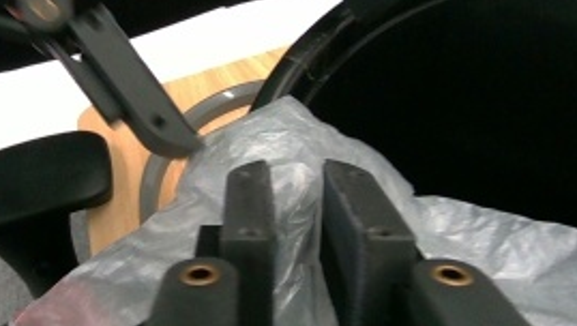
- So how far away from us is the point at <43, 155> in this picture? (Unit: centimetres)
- 44 cm.
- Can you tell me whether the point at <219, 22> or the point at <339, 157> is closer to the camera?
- The point at <339, 157>.
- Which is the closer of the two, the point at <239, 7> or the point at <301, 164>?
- The point at <301, 164>.
